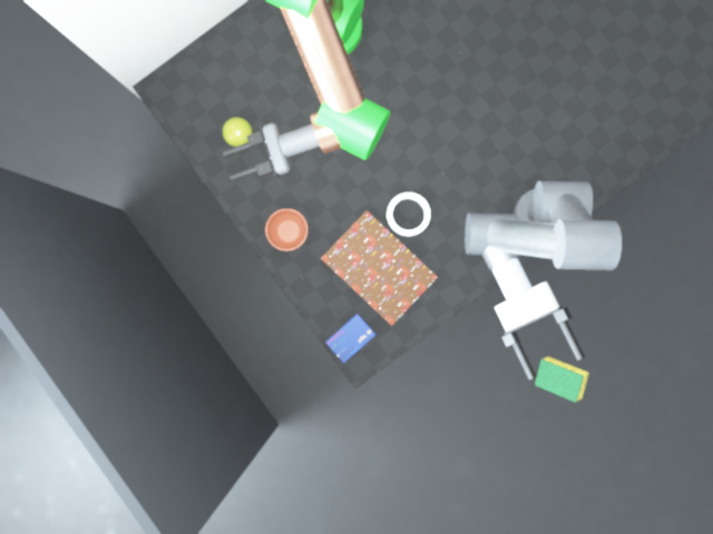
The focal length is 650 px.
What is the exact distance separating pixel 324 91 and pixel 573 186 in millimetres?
522

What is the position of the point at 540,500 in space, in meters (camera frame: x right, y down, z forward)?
(0.617, 0.781, 2.175)

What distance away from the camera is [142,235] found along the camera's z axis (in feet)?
7.395

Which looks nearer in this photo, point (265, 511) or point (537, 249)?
point (537, 249)

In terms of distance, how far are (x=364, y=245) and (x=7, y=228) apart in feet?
2.468

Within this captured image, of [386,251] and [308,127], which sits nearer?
[308,127]

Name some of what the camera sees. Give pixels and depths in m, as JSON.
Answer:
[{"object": "bowl", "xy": [286, 229], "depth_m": 1.517}, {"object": "box", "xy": [350, 338], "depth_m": 1.481}, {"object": "book", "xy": [379, 267], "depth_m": 1.488}]

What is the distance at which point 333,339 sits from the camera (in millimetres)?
1482

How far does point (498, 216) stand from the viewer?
1.369 meters

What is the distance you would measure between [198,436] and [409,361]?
89.3 cm

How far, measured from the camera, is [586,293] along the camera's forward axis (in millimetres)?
2203

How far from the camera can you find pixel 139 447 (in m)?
1.213

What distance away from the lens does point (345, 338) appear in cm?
148.1

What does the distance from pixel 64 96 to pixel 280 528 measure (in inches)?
65.99

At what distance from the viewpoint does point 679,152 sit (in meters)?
2.216

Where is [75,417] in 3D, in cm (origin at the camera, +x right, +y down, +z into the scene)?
(-47.2, 25.3, 109.1)

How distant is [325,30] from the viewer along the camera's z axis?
3.741 feet

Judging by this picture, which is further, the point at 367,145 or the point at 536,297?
the point at 536,297
